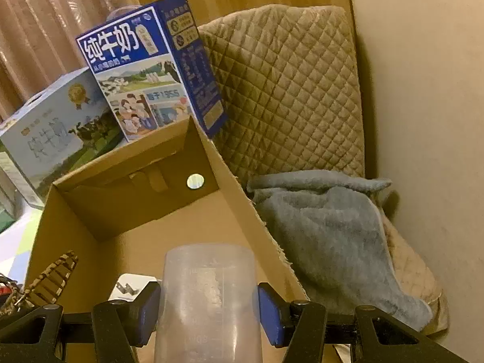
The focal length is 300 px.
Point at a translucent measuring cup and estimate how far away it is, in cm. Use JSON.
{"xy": [208, 320], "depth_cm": 11.5}
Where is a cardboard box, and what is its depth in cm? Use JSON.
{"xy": [148, 59], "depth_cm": 46.7}
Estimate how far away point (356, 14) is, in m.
0.57
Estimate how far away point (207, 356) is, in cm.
10.6
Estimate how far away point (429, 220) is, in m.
0.64
